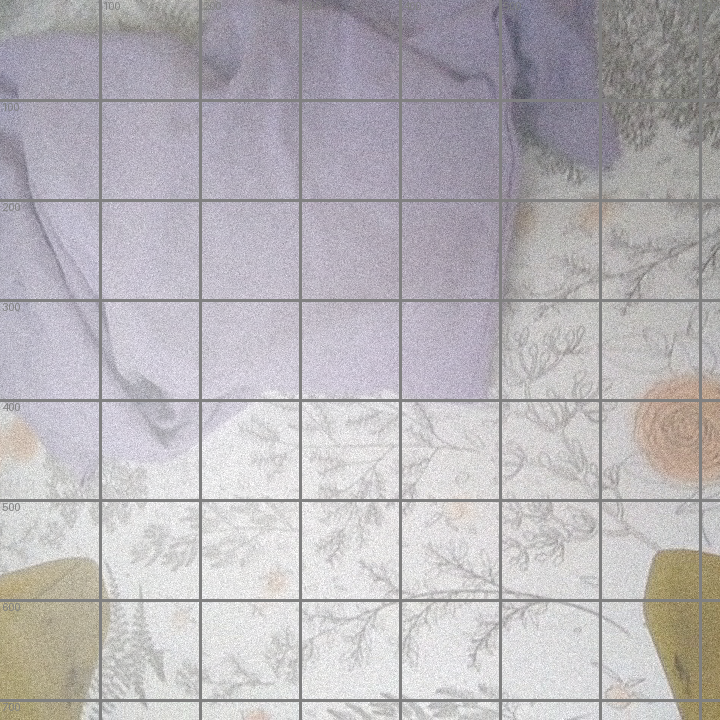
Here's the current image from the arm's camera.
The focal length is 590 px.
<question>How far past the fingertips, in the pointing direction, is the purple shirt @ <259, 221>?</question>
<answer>about 18.7 cm</answer>
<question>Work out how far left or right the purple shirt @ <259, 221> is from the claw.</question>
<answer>left 4.7 cm</answer>
